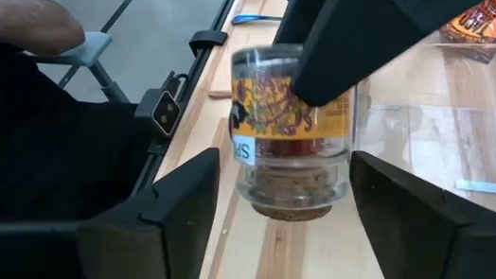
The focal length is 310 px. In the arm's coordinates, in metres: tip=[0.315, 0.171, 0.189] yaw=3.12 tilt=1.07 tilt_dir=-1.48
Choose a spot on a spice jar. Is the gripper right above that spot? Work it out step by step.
Spice jar: at (290, 135)
Spot straight below the gripper: (287, 161)
Gap right in the image: about 0.004 m
Gap up in the image: about -0.005 m (measured parallel to the ground, though from here the point appears above the landing spot)
Image right, in the arm's axes = (cos(yaw), sin(yaw)) = (cos(3.12), sin(3.12)) = (-1.000, 0.022)
Image up, in the arm's axes = (-sin(yaw), cos(yaw)) = (-0.022, -1.000)
Move = gap right * image right + gap up * image up = 0.004 * (-1.000, 0.022) + (-0.005) * (-0.022, -1.000) = (-0.004, 0.005) m
Goal = tip + move = (0.315, 0.171) + (-0.004, 0.005) = (0.311, 0.176) m
Length of the move = sqrt((-0.004)^2 + 0.005^2) = 0.006 m
Lined up (within 0.02 m)? 0.006 < 0.02, so yes
